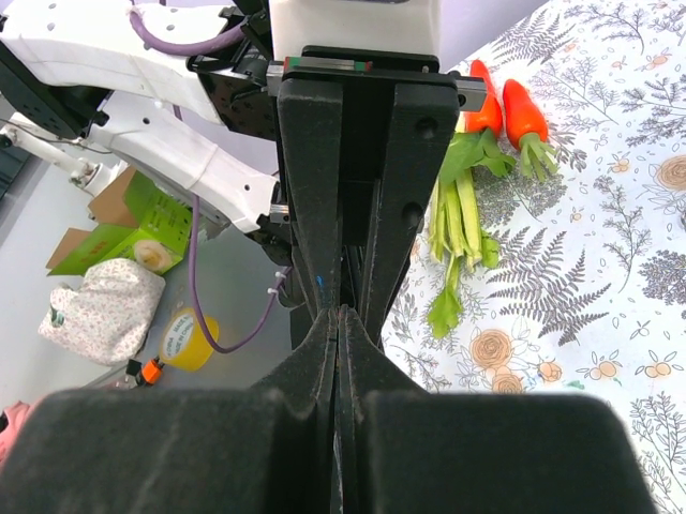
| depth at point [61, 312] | 78.2cm |
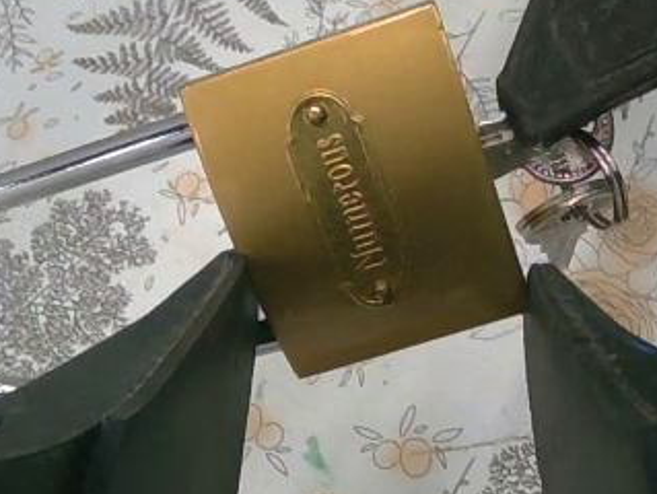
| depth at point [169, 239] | 31.8cm |
